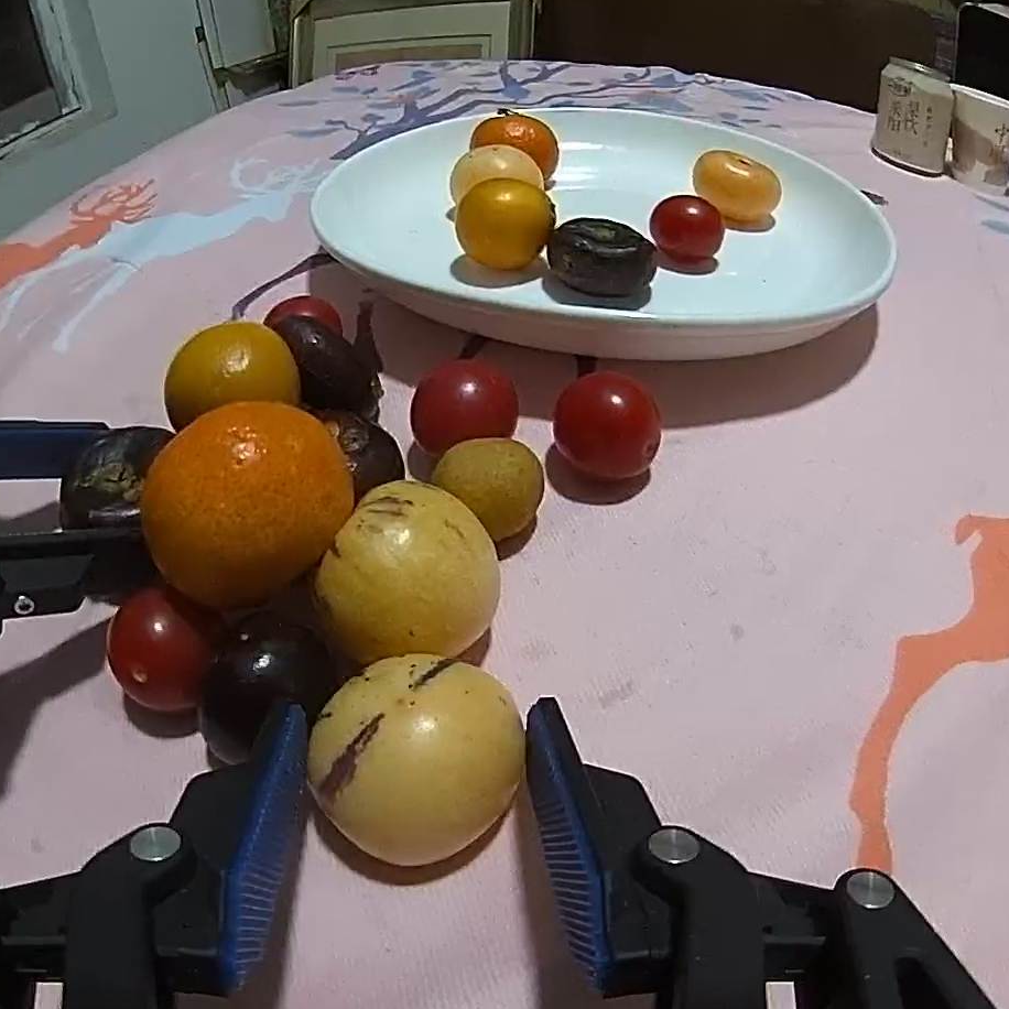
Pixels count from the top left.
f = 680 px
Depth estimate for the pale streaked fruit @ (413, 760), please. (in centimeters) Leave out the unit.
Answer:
11
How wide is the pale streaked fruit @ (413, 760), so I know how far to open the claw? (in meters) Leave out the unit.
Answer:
0.04
